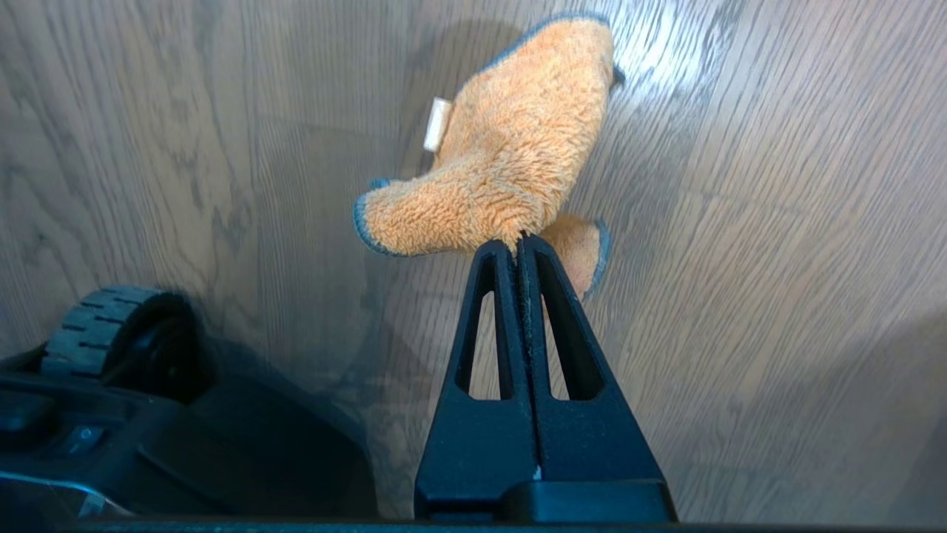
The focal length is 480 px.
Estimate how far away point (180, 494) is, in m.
0.35
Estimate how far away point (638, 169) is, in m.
0.46
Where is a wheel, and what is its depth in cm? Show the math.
Pixel: (123, 343)
Edge pixels: (61, 324), (202, 351)
Apparent span = √((202 - 61)² + (351 - 324)²) = 144 px
Actual span ≈ 14.4 cm
Depth = focal length · actual span / apparent span = 480 · 14.4 / 144 = 48.0 cm
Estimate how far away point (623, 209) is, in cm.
47.8
